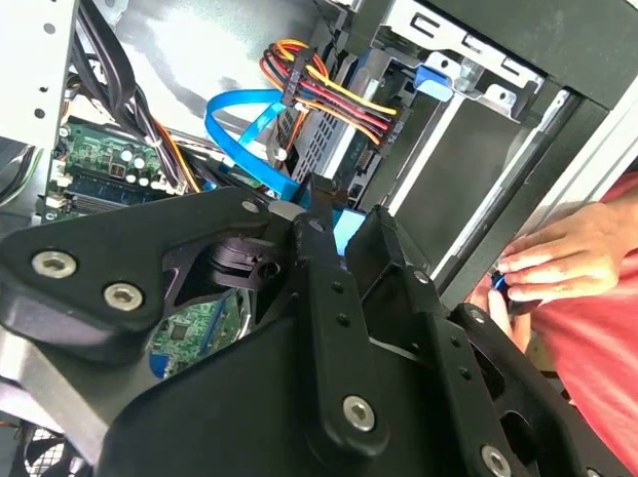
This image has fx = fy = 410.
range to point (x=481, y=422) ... 7cm
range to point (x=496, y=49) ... 16cm
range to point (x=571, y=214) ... 47cm
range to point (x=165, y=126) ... 32cm
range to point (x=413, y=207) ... 30cm
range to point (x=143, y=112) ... 23cm
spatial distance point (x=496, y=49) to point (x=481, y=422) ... 15cm
